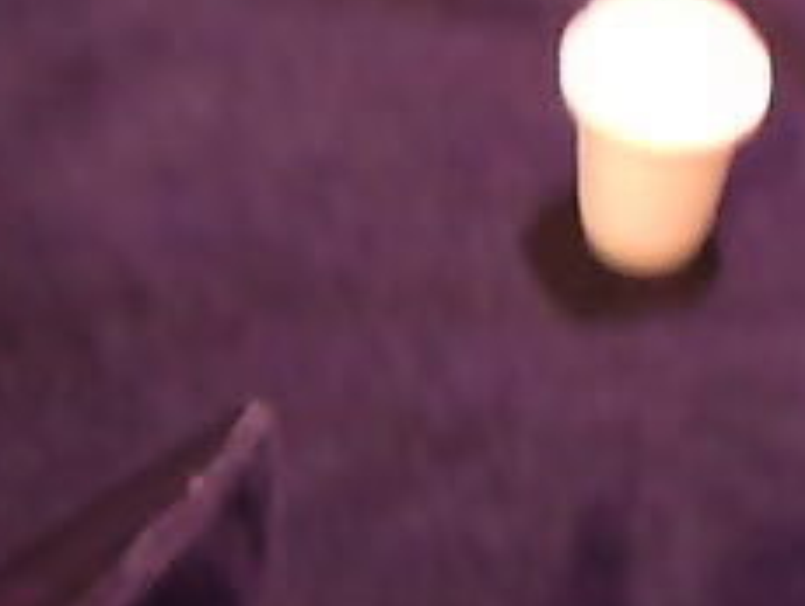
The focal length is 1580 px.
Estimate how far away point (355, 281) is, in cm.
28.1
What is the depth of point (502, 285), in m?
0.28
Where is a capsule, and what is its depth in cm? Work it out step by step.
Location: (663, 124)
Edge pixels: (575, 126), (757, 126)
Apparent size = 757 - 575 = 182 px
True size: about 3.1 cm
Distance = focal length * true size / apparent size = 1580 * 3.1 / 182 = 26.9 cm
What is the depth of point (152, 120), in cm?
31.2
